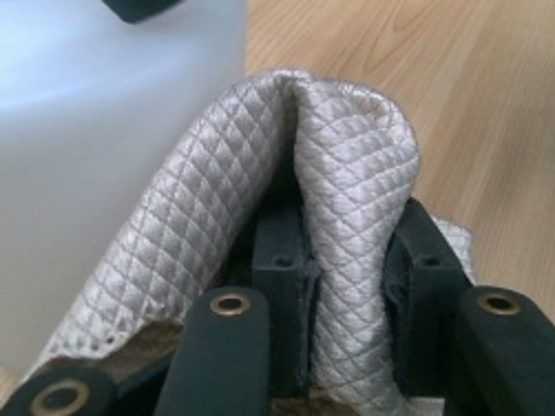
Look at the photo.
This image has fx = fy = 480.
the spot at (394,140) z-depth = 9 cm
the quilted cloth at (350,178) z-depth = 8 cm
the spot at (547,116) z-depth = 26 cm
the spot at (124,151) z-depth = 8 cm
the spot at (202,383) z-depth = 5 cm
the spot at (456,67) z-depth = 28 cm
